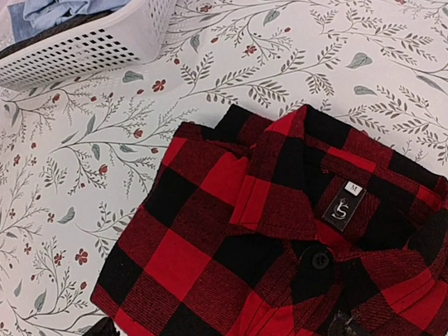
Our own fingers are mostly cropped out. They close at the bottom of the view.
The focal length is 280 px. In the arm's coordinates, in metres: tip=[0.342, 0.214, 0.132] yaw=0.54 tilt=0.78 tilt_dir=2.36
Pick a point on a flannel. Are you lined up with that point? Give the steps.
Flannel: pixel (272, 227)
Going straight down, the gripper lands at: (254, 306)
Error right in the picture ≈ 0.014 m
Error up in the picture ≈ 0.051 m
Picture right, in the arm's axes = (cos(yaw), sin(yaw)) = (cos(0.54), sin(0.54)) = (0.858, 0.514)
Picture up, in the arm's axes = (-sin(yaw), cos(yaw)) = (-0.514, 0.858)
Move = error right · picture right + error up · picture up = 0.014 · (0.858, 0.514) + 0.051 · (-0.514, 0.858) = (-0.014, 0.051) m
New position = tip + move = (0.342, 0.214) + (-0.014, 0.051) = (0.328, 0.265) m
Length of the move = √((-0.014)² + 0.051²) = 0.053 m
Lined up (within 0.02 m)? 0.053 ≥ 0.02, so no
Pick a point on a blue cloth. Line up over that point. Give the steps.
Blue cloth: pixel (45, 9)
Going straight down, the gripper lands at: (254, 306)
Error right in the picture ≈ -0.260 m
Error up in the picture ≈ 0.361 m
Picture right, in the arm's axes = (cos(yaw), sin(yaw)) = (cos(0.54), sin(0.54)) = (0.858, 0.514)
Picture up, in the arm's axes = (-sin(yaw), cos(yaw)) = (-0.514, 0.858)
Move = error right · picture right + error up · picture up = -0.260 · (0.858, 0.514) + 0.361 · (-0.514, 0.858) = (-0.409, 0.176) m
New position = tip + move = (0.342, 0.214) + (-0.409, 0.176) = (-0.067, 0.390) m
Length of the move = √((-0.409)² + 0.176²) = 0.445 m
Lined up before moving (within 0.02 m)? 0.445 ≥ 0.02, so no
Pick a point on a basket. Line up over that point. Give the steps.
Basket: pixel (128, 36)
Going straight down, the gripper lands at: (254, 306)
Error right in the picture ≈ -0.104 m
Error up in the picture ≈ 0.239 m
Picture right, in the arm's axes = (cos(yaw), sin(yaw)) = (cos(0.54), sin(0.54)) = (0.858, 0.514)
Picture up, in the arm's axes = (-sin(yaw), cos(yaw)) = (-0.514, 0.858)
Move = error right · picture right + error up · picture up = -0.104 · (0.858, 0.514) + 0.239 · (-0.514, 0.858) = (-0.212, 0.152) m
New position = tip + move = (0.342, 0.214) + (-0.212, 0.152) = (0.130, 0.366) m
Length of the move = √((-0.212)² + 0.152²) = 0.261 m
Lined up before moving (within 0.02 m)? 0.261 ≥ 0.02, so no
